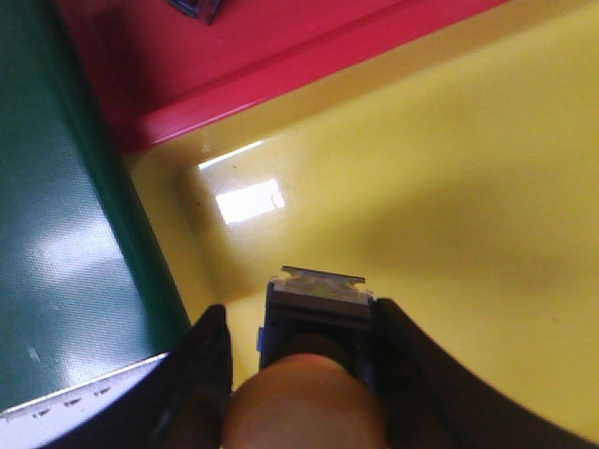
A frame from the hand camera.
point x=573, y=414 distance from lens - 24.6 centimetres
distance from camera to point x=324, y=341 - 11.1 centimetres
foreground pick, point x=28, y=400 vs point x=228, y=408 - Point x=228, y=408
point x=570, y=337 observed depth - 24.2 centimetres
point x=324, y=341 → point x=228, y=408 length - 2.6 centimetres
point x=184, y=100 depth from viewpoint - 20.9 centimetres
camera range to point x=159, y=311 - 18.2 centimetres
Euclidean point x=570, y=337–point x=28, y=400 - 25.6 centimetres
